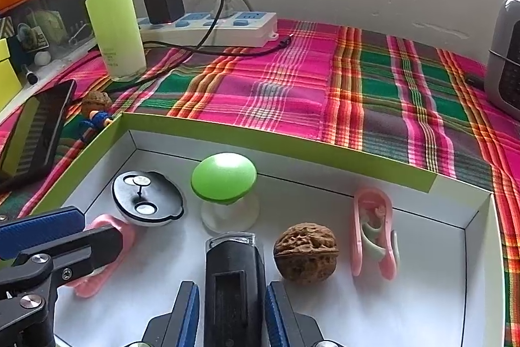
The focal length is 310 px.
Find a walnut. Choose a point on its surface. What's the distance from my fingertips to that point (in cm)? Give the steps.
Where the fingertips would meet: at (230, 299), depth ≈ 12.9 cm
Walnut: at (307, 257), depth ≈ 12.9 cm
Ahead = object depth - fingertip depth = 12.9 - 12.9 = 0.0 cm
Right of the fingertips ≈ 3.3 cm
Down from the fingertips ≈ -1.8 cm
Straight-line distance = √(ahead² + right² + down²) = √(0.0² + 3.3² + (-1.8)²) = 3.8 cm
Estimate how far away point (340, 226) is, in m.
0.161
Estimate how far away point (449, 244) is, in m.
0.142
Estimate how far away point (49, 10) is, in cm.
36.5
